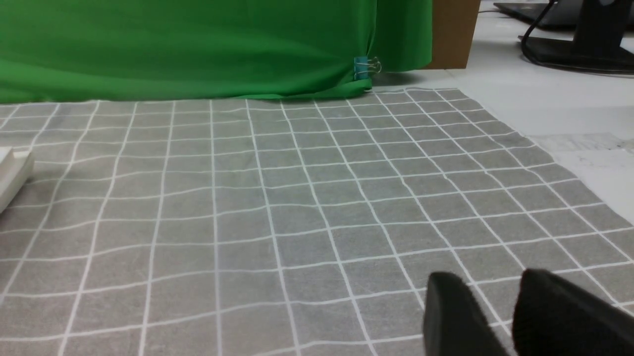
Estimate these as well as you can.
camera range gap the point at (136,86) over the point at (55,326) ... 0.321 meters
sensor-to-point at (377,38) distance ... 0.631 meters
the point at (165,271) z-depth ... 0.316 meters
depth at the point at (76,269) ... 0.316 meters
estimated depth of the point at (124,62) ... 0.585 meters
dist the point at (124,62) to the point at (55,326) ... 0.408 meters
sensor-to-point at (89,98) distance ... 0.589 meters
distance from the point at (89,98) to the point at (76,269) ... 0.350 meters
